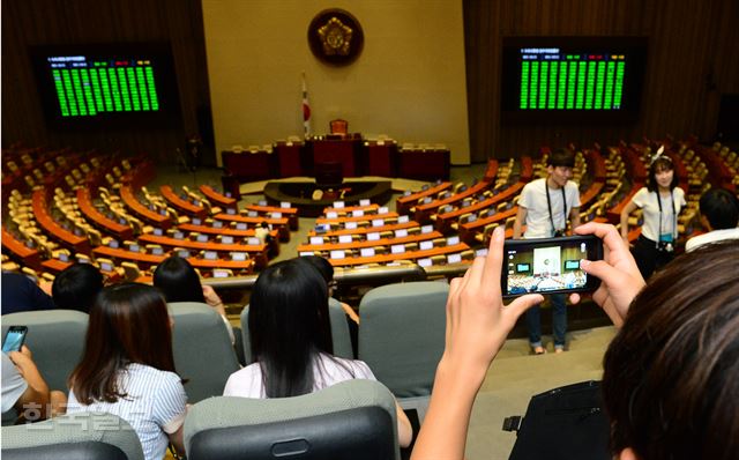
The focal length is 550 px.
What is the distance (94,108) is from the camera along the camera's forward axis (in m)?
14.4

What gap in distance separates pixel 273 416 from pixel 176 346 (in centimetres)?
147

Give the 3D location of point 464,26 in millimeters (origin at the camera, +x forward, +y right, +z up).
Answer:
(13844, 2399, 5132)

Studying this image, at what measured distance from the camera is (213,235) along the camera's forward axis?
9.05 meters

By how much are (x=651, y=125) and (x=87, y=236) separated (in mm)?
13552

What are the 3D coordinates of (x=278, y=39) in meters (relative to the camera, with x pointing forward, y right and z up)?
(13.80, -2.28, 4.77)

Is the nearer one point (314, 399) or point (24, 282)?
point (314, 399)

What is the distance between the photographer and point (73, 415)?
3.93 feet

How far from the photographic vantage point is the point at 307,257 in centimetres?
258

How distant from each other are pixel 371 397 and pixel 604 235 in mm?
575

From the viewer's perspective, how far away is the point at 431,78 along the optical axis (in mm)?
13961

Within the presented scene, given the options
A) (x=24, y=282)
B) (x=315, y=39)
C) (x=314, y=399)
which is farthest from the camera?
(x=315, y=39)

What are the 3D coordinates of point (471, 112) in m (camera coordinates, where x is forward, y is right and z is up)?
(14.49, 2.69, 3.09)

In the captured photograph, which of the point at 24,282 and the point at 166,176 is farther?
the point at 166,176

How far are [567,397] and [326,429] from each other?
0.68 meters

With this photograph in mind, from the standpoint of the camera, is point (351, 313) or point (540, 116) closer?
point (351, 313)

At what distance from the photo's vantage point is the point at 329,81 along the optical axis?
14086mm

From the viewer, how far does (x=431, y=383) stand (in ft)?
8.33

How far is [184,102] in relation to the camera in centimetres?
1488

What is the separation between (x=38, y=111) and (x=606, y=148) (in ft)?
50.3

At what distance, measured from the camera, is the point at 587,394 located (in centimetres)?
135

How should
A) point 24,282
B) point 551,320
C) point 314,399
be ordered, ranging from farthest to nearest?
1. point 551,320
2. point 24,282
3. point 314,399

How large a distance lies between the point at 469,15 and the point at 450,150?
338 centimetres
